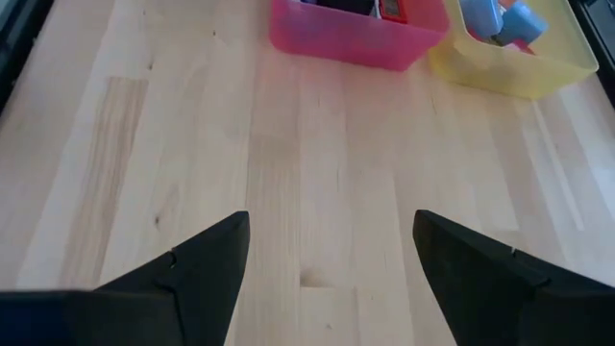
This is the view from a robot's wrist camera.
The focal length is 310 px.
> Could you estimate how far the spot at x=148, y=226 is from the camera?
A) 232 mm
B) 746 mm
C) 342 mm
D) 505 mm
A
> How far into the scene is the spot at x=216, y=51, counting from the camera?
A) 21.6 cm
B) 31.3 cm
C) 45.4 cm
B
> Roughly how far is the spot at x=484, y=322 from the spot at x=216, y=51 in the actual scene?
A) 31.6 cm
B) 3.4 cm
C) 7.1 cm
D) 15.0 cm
A
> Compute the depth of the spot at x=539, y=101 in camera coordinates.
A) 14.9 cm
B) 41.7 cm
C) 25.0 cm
B
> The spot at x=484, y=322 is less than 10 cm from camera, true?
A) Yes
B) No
A
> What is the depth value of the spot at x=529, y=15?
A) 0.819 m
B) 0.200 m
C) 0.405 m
C
